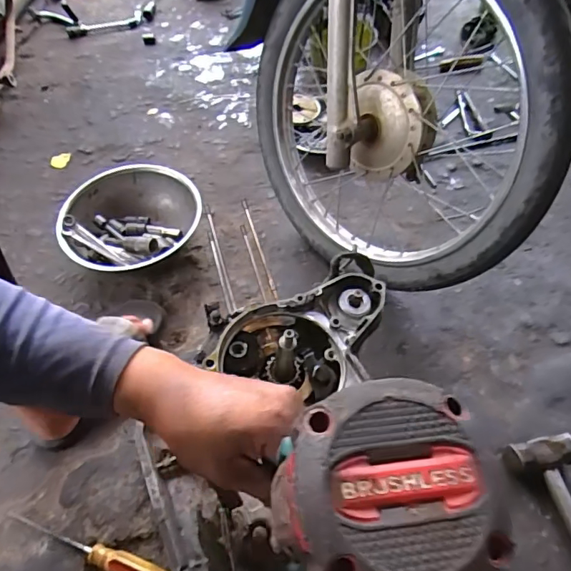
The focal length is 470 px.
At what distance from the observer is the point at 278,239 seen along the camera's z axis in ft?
3.184

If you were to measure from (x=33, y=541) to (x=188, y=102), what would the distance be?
102.9cm

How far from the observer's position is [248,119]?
1233 mm

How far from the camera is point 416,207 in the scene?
1011 millimetres

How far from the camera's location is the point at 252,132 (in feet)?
3.800

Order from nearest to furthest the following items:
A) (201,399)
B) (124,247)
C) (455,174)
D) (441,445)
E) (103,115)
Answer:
(441,445), (201,399), (124,247), (455,174), (103,115)

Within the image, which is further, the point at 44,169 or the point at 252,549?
the point at 44,169

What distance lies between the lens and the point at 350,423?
13.6 cm

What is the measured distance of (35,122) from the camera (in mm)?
1218

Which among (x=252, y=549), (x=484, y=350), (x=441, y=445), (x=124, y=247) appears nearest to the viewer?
(x=441, y=445)

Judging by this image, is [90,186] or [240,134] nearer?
[90,186]

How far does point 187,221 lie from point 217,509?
55.2 cm

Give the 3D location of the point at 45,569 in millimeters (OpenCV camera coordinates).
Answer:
(-316, 374, 625)

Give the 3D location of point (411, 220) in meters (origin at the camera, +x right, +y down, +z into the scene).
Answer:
(0.265, -0.137, 0.995)

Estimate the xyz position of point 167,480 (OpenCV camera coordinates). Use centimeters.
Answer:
(-16.9, 28.0, 68.1)

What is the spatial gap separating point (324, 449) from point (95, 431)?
2.309ft

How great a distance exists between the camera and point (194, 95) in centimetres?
125.3

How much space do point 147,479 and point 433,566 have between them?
625 mm

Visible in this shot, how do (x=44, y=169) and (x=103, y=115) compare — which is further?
(x=103, y=115)

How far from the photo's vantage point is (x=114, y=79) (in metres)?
1.297

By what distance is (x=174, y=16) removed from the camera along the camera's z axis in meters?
1.520

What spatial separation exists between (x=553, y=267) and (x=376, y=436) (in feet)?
2.990

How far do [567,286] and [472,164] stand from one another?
0.364 meters
